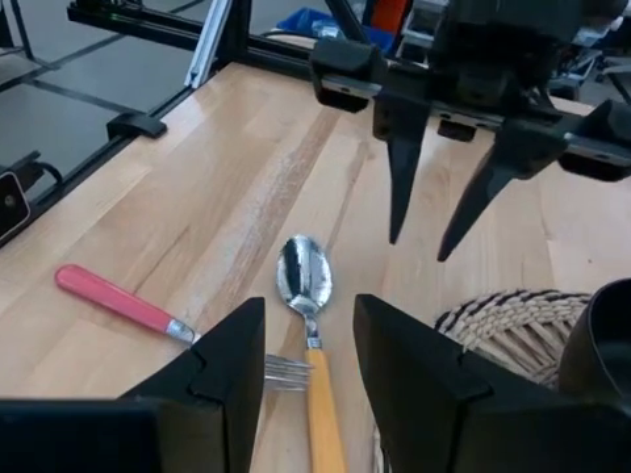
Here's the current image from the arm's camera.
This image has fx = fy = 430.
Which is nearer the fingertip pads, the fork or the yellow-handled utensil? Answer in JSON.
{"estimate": "fork"}
